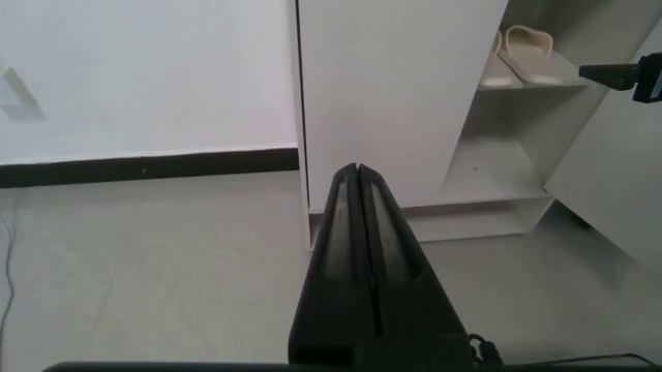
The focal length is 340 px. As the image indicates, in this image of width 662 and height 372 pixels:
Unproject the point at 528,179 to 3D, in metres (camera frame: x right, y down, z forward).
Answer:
(0.354, -0.018, 0.589)

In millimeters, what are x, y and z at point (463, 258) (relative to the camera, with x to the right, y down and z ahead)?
(255, 131, 627)

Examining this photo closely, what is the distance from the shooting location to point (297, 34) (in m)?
0.330

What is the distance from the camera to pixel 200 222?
0.657 meters

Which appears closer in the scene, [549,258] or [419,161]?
[419,161]

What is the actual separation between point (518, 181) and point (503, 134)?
0.118m

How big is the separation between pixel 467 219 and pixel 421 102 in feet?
1.128

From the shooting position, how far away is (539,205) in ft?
2.006

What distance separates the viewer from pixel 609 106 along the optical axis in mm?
440

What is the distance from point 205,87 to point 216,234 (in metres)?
0.273

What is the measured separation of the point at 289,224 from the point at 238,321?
0.653ft

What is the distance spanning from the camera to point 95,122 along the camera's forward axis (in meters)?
0.624

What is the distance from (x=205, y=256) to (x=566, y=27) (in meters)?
0.711

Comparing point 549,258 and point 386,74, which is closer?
point 386,74

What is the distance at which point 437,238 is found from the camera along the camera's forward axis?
0.641 metres

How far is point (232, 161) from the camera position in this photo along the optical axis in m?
0.709

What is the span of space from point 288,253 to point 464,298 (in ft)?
1.057

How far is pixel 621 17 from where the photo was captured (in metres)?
0.427

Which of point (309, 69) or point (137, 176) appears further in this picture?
point (137, 176)

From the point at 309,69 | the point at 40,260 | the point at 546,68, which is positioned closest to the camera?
the point at 309,69

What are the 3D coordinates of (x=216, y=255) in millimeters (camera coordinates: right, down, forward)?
(-205, 122, 614)

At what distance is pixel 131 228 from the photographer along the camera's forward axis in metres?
0.646

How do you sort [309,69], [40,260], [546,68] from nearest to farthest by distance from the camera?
1. [309,69]
2. [546,68]
3. [40,260]
